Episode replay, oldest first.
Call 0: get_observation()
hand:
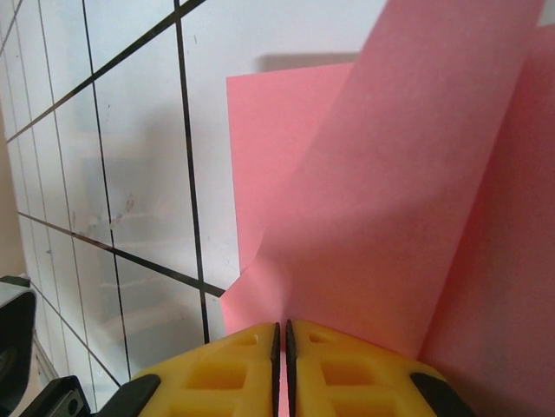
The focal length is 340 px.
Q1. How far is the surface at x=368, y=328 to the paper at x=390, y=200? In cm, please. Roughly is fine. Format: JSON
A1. {"estimate_cm": 3}

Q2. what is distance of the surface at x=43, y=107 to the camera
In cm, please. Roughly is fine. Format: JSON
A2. {"estimate_cm": 29}

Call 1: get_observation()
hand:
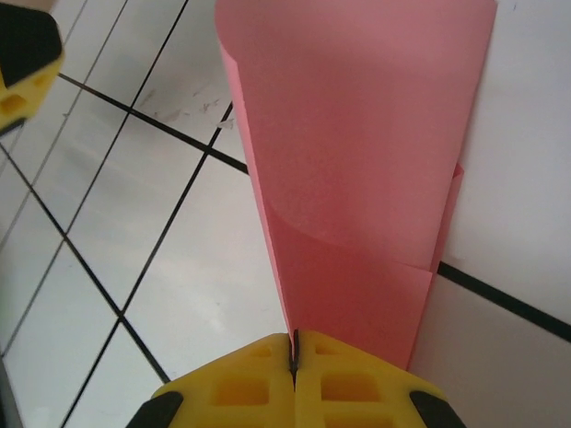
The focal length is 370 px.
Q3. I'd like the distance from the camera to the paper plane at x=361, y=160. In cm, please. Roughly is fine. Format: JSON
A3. {"estimate_cm": 12}

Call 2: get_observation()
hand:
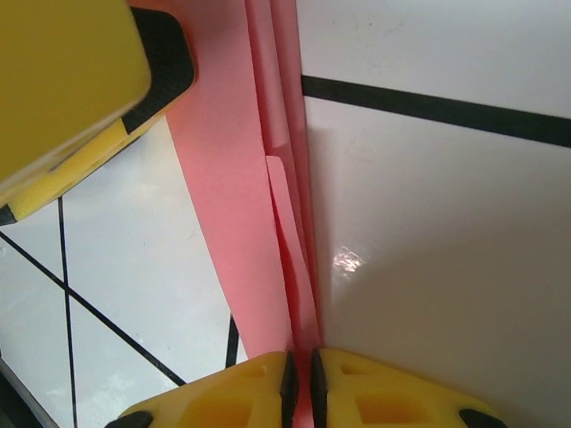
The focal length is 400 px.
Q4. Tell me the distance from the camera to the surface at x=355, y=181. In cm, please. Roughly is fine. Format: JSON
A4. {"estimate_cm": 8}

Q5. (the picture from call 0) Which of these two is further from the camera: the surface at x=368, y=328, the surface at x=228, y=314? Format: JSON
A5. {"estimate": "surface at x=228, y=314"}

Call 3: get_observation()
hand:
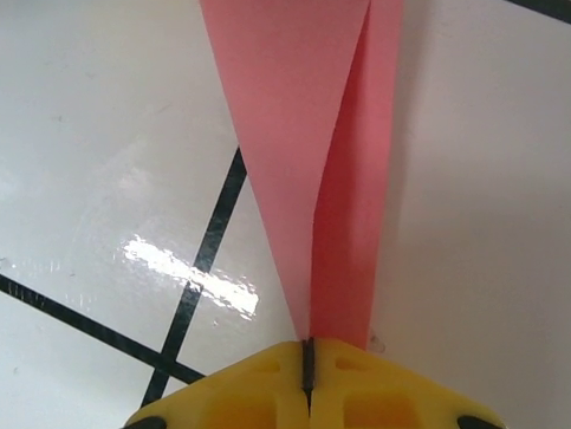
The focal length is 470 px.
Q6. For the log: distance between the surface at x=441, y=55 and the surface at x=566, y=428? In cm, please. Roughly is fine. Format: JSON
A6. {"estimate_cm": 8}

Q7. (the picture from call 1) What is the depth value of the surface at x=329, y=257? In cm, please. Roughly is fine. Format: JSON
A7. {"estimate_cm": 12}

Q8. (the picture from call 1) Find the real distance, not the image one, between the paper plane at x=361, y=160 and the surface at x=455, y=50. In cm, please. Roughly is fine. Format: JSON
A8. {"estimate_cm": 5}

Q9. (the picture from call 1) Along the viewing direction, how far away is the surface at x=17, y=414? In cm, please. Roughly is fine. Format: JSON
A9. {"estimate_cm": 23}

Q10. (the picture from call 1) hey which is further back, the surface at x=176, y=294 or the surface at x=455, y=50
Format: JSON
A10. {"estimate": "surface at x=176, y=294"}

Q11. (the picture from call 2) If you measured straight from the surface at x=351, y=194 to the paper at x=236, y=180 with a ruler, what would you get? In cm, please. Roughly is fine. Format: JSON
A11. {"estimate_cm": 3}

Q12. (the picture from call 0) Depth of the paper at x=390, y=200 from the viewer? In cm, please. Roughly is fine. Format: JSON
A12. {"estimate_cm": 7}

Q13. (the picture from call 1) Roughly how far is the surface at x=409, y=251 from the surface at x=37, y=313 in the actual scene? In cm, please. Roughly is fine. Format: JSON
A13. {"estimate_cm": 26}

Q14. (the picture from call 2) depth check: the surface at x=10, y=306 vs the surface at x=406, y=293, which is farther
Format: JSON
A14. {"estimate": "surface at x=10, y=306"}

